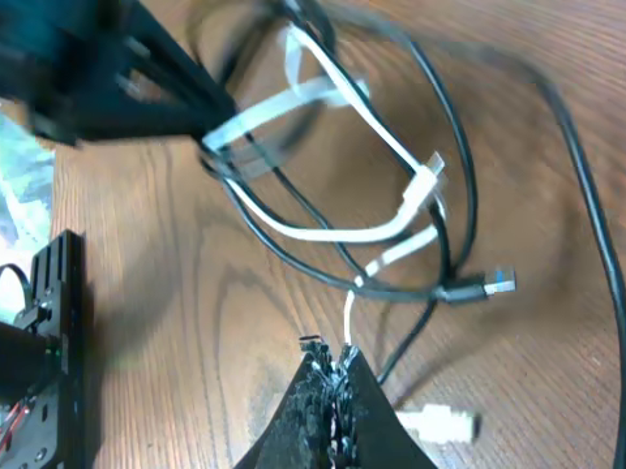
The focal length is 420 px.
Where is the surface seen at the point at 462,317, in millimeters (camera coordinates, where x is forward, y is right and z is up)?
(249, 89, -49)

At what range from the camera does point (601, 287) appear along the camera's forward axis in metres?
0.22

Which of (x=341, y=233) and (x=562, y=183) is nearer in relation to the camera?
(x=562, y=183)

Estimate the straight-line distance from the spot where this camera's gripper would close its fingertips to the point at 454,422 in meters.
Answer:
0.16

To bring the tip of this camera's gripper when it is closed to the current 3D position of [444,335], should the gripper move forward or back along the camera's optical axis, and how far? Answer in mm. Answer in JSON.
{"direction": "forward", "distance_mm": 154}

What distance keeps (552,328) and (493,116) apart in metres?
0.17

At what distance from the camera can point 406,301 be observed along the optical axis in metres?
0.27

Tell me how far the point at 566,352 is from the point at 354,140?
24.2 centimetres

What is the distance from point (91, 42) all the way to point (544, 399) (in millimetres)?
274

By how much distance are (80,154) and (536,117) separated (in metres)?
0.69

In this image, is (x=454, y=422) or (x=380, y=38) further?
(x=380, y=38)

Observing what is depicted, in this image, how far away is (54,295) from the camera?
0.44m

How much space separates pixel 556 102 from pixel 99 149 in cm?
64.3

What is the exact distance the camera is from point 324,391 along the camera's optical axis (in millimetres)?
78

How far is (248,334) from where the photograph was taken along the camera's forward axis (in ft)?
1.06

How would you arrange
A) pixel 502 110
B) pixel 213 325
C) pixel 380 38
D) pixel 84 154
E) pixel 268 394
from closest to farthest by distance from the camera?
pixel 268 394
pixel 502 110
pixel 213 325
pixel 380 38
pixel 84 154

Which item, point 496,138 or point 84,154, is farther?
point 84,154

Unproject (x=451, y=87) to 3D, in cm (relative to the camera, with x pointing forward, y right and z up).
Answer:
(35.5, 11.8, 12.5)

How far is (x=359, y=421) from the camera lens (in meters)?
0.07

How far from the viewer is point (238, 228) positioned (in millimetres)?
398

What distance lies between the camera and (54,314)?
0.42 m

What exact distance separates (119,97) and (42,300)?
343 millimetres

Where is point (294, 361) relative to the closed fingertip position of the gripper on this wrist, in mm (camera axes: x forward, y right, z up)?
(196, -15, -53)

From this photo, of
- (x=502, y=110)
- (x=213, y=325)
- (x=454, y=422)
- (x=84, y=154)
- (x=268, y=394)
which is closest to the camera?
(x=454, y=422)

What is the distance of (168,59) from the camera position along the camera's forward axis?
0.22 metres

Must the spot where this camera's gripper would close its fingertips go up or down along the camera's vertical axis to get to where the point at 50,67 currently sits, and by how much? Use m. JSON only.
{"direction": "up", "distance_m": 0.106}

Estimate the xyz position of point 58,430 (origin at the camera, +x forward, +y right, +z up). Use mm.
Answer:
(334, -199, -153)
